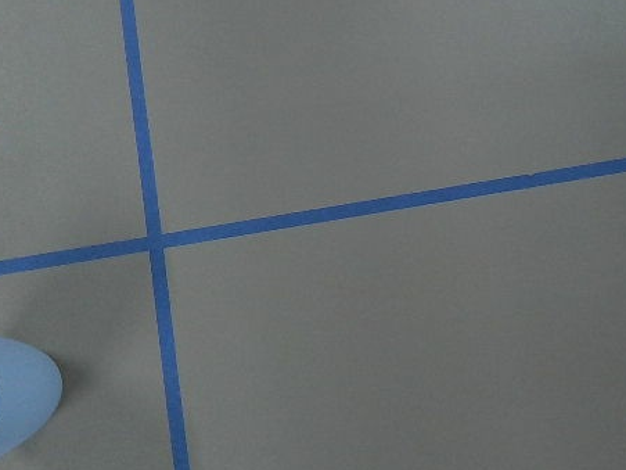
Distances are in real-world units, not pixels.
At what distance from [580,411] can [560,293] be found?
7.9cm

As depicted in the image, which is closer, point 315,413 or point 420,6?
point 315,413

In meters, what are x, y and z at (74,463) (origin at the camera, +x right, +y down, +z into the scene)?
(-0.156, 0.150, 0.439)

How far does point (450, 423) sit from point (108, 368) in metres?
0.232

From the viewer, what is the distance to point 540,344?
1.415 feet

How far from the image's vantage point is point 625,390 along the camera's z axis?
0.424 metres

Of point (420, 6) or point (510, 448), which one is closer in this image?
point (510, 448)

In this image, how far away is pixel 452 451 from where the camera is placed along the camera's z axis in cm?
42.6

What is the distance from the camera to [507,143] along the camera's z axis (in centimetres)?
44.9

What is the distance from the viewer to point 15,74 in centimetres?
47.5

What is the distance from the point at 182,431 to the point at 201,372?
4.0 centimetres

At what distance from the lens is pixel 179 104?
1.528 ft

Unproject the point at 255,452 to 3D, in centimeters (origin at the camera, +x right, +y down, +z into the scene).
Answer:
(-3.7, 14.3, 43.3)

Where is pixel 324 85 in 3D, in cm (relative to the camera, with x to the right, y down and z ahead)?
(0.9, -10.8, 46.2)

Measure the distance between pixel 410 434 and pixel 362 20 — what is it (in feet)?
0.963

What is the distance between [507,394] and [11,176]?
0.374 metres

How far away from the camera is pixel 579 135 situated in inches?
17.61

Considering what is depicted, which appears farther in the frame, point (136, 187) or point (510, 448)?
point (136, 187)

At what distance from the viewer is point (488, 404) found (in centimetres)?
42.8

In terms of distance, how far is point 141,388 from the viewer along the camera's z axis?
0.443 metres

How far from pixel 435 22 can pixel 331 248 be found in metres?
0.183
